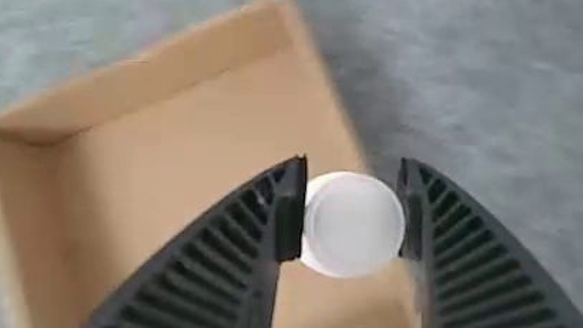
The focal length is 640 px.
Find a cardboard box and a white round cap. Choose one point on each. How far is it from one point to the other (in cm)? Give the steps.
Cardboard box: at (89, 173), depth: about 35.2 cm
White round cap: at (355, 216), depth: about 12.8 cm
Difference across the image: about 15.5 cm
Depth difference = 35.2 - 12.8 = 22.4 cm
Distance = sqrt(difference across the image^2 + depth difference^2) = sqrt(15.5^2 + 22.4^2) = 27.2 cm
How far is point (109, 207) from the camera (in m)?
0.344
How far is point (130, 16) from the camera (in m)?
0.381
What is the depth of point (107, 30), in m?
0.375
